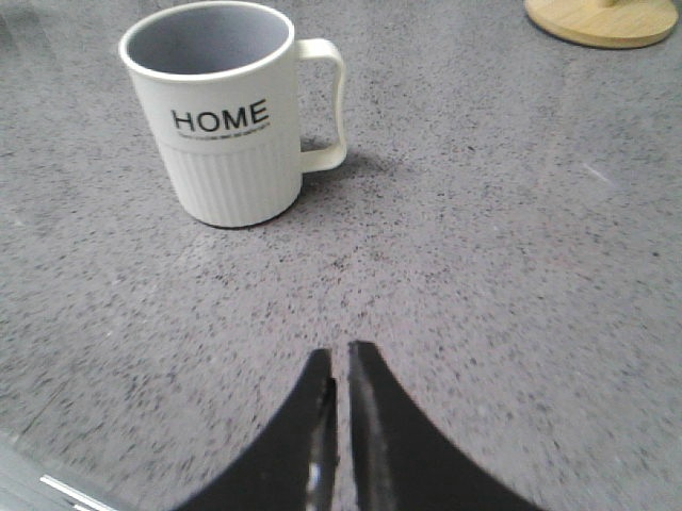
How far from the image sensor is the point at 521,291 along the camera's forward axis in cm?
25.2

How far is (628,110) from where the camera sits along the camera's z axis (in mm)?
359

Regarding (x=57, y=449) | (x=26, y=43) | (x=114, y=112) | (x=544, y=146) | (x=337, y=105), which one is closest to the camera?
(x=57, y=449)

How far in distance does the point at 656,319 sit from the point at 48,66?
47.6 cm

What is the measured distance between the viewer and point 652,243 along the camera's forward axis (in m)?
0.272

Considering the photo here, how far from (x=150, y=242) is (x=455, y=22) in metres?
0.336

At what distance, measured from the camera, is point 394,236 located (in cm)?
28.1

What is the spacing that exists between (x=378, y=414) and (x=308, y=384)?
0.016 metres

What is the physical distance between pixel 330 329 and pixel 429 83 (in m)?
0.235

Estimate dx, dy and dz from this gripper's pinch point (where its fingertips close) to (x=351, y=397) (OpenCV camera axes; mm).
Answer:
(0, -2, -14)

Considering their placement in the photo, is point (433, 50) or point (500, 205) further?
point (433, 50)

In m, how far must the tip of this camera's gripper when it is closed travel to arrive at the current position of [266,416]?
0.104

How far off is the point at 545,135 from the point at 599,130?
36 mm

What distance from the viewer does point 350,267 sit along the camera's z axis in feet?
0.873

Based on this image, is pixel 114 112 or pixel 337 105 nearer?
pixel 337 105

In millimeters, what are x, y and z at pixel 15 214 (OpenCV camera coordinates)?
(-191, -17, 305)

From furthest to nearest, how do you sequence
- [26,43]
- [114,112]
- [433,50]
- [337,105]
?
[26,43]
[433,50]
[114,112]
[337,105]

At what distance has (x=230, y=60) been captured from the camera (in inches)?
10.72

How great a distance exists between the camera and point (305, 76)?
1.343ft

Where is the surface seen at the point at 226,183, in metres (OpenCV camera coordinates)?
(-0.058, -0.030, 0.256)

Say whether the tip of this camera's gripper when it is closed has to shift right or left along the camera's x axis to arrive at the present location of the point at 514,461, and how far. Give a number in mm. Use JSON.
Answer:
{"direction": "right", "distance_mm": 62}

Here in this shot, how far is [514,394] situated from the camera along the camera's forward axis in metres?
0.214

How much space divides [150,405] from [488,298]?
157 mm

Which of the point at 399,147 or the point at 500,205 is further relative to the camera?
the point at 399,147

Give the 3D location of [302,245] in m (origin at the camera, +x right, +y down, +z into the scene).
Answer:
(-0.023, 0.000, 0.278)

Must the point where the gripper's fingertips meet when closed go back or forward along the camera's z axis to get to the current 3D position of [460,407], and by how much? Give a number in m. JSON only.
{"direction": "forward", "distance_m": 0.094}

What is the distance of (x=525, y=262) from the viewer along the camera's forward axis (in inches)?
10.43
